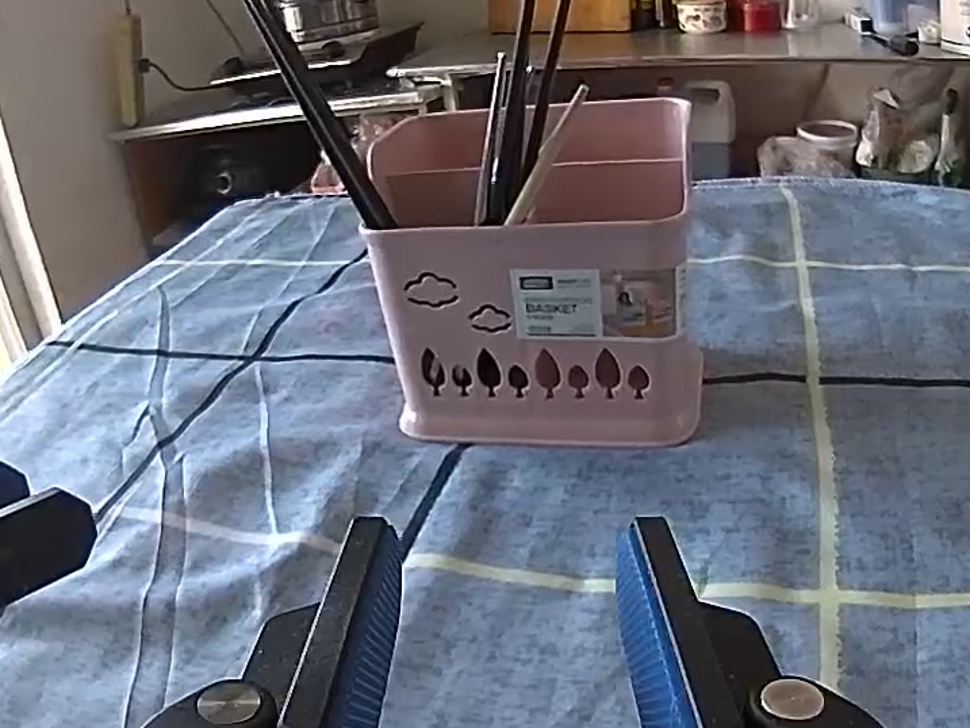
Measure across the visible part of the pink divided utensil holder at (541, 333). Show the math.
True size ≈ 14.0 cm
Edge pixels: (376, 286), (684, 270)
Size in pixels = sqrt((684 - 376)^2 + (286 - 270)^2) = 308 px
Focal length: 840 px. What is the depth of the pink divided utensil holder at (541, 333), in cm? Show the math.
Depth = focal length * true size / size in pixels = 840 * 14.0 / 308 = 38.2 cm
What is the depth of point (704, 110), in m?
1.60
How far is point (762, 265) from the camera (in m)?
0.54
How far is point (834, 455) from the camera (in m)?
0.34
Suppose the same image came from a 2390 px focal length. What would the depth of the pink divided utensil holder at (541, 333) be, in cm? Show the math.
Depth = focal length * true size / size in pixels = 2390 * 14.0 / 308 = 108.6 cm
